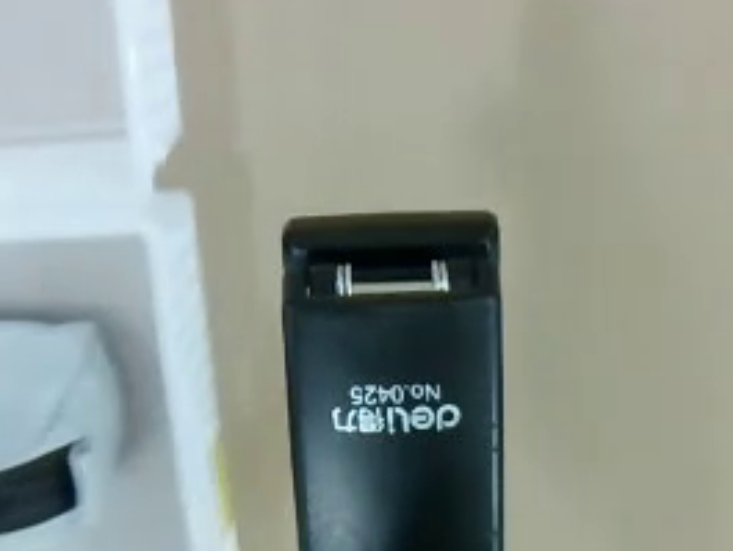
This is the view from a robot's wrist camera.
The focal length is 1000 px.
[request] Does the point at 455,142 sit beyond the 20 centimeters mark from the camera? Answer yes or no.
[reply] yes
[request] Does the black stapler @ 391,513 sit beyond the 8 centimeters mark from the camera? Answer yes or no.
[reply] yes
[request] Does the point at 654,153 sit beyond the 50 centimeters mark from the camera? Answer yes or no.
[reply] no
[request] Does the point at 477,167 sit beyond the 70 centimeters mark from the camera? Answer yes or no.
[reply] no
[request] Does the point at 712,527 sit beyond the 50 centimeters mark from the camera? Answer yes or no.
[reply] no
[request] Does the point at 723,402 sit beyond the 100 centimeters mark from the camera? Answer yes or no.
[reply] no
